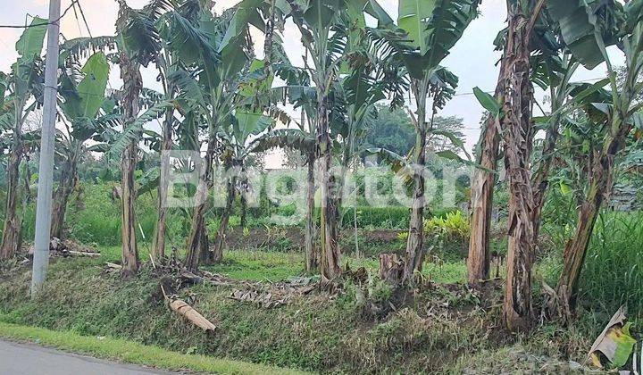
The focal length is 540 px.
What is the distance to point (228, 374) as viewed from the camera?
5.88m

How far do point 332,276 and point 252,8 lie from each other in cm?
387

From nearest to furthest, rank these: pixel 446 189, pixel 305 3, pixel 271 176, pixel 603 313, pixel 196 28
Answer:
pixel 603 313, pixel 305 3, pixel 196 28, pixel 446 189, pixel 271 176

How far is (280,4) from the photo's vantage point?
27.1 feet

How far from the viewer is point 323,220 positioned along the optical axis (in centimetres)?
757

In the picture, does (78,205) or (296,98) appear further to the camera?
(78,205)

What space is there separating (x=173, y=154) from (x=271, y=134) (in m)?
1.92

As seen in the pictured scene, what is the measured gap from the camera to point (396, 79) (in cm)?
785

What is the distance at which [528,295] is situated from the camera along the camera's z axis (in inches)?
220

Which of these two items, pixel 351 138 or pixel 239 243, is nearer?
pixel 351 138

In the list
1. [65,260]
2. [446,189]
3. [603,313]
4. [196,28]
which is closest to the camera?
[603,313]

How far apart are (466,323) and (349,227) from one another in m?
10.9

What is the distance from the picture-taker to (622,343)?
194 inches

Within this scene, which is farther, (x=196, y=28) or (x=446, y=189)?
(x=446, y=189)

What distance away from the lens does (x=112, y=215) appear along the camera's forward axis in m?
17.8

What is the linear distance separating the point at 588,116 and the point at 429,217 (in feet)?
25.9

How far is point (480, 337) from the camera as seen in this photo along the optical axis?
5.80 m

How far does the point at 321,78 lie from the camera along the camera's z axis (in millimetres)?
7773

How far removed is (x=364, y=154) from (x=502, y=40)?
12.7ft

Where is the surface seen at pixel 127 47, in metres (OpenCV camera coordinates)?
(-3.39, -2.44, 9.47)

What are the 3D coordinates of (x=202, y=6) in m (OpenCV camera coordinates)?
(-2.20, -3.33, 9.98)

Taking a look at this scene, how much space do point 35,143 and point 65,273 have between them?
417 cm

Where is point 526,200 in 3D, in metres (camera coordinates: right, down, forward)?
(2.09, 0.13, 5.54)
